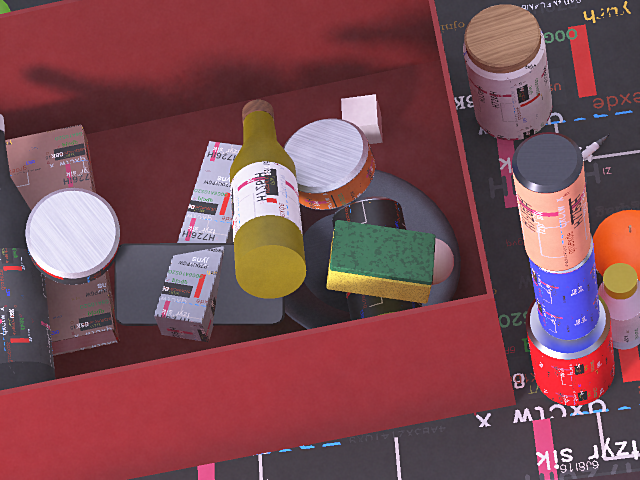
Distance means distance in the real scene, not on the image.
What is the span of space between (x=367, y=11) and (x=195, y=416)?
44.9 centimetres

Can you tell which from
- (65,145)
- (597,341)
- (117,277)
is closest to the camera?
(597,341)

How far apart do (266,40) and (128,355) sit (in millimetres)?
341

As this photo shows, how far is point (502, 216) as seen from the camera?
1751 mm

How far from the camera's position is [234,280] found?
1648 millimetres

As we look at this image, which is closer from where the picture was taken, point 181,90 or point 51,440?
point 51,440

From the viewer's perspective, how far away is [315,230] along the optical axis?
1722 millimetres

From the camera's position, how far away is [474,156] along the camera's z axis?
1.789 meters

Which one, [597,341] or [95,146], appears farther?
[95,146]

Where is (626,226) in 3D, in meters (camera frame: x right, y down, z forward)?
(0.282, -0.012, 1.645)

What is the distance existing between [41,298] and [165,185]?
0.247m

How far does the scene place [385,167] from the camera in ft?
5.900

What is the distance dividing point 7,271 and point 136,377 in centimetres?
19.5

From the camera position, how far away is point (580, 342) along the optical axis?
5.090ft

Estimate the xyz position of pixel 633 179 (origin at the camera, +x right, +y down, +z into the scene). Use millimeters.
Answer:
(306, -59, 1745)

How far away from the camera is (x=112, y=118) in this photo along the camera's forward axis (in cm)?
186.4

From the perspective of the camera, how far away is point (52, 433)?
157.9 centimetres
